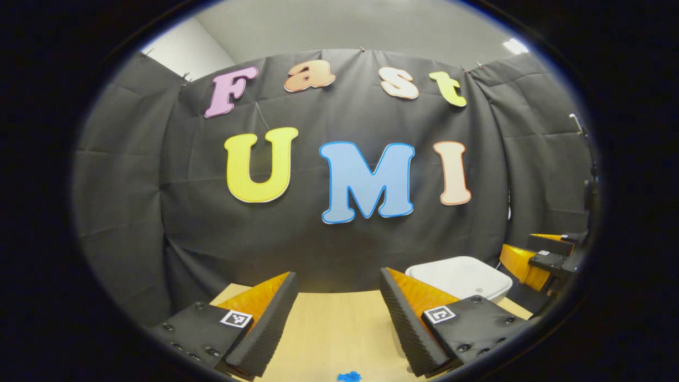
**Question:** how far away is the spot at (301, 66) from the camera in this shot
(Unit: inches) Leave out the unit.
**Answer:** 26.7

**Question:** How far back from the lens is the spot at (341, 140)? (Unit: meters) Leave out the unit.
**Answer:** 0.688

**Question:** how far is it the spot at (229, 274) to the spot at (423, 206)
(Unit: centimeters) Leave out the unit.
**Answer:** 100.8

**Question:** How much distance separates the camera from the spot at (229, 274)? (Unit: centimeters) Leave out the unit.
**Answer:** 68.1

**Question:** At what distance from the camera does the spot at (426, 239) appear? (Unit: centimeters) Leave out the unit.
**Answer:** 71.2

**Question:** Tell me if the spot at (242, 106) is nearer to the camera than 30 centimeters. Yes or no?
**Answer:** No

